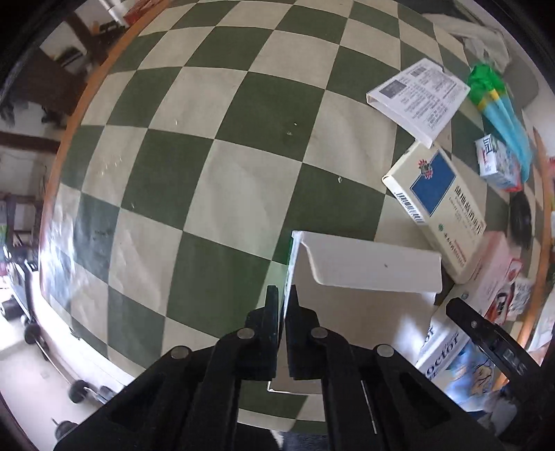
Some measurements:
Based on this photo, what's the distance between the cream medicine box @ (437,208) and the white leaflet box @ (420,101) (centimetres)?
10.0 centimetres

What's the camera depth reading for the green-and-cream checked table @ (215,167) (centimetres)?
13.4 centimetres

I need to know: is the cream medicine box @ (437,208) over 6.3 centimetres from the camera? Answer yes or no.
Yes

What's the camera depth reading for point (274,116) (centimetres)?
13.3 centimetres

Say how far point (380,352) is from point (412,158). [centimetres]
14.3 centimetres

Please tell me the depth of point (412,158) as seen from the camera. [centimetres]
13.4 centimetres

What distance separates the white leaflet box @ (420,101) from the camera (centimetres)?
12.9 centimetres

